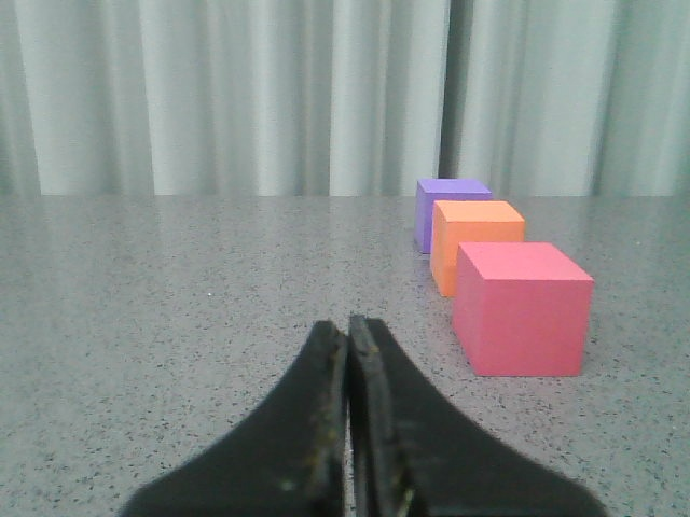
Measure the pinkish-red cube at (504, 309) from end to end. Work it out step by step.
True size ≈ 8.3 cm
Edges: (453, 309), (589, 309)
Size in pixels = 589 - 453 = 136 px
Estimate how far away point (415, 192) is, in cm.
72.3
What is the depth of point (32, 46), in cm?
64.3
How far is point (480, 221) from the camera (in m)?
0.390
